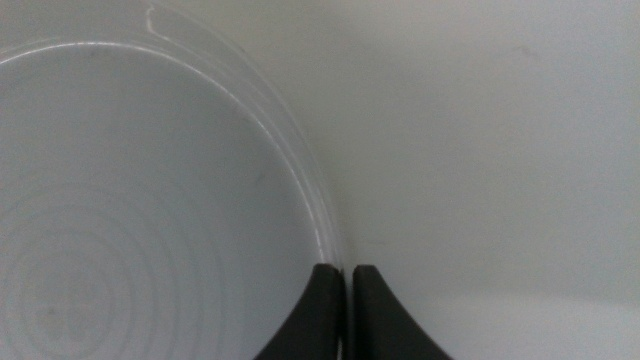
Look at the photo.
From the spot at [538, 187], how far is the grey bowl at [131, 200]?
Somewhere around 12.3cm.

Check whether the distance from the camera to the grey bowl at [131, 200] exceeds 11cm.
yep

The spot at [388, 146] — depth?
13.6cm.

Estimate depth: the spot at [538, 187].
Depth: 12.8cm.

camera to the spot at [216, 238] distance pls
Somewhere near 14.2cm.

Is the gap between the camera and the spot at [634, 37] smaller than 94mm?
nope

